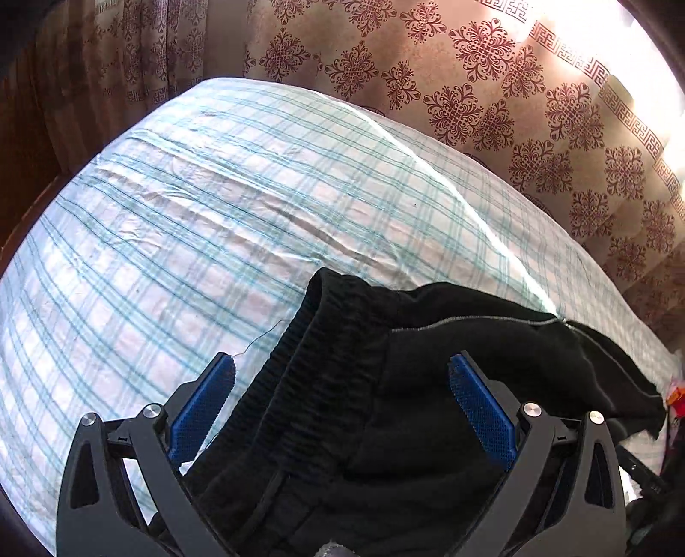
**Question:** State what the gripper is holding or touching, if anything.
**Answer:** Nothing clearly held; black fabric lies between the fingers.

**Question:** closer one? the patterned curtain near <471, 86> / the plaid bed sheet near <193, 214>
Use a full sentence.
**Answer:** Looking at the patterned curtain near <471, 86> and the plaid bed sheet near <193, 214>, what sits nearer the lens is the plaid bed sheet.

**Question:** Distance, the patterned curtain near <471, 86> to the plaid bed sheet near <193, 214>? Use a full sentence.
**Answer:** A straight line from the patterned curtain near <471, 86> to the plaid bed sheet near <193, 214> would be 49.0 cm long.

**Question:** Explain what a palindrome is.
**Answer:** A palindrome is a word or phrase that reads the same forwards and backwards, such as "level".

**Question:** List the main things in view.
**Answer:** Black garment, plaid sheet, patterned curtain, gripper fingers.

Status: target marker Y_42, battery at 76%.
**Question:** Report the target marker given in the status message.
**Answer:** The target marker is Y_42.

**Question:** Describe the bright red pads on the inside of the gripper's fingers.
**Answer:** The pads on the gripper's fingers are blue, not red.

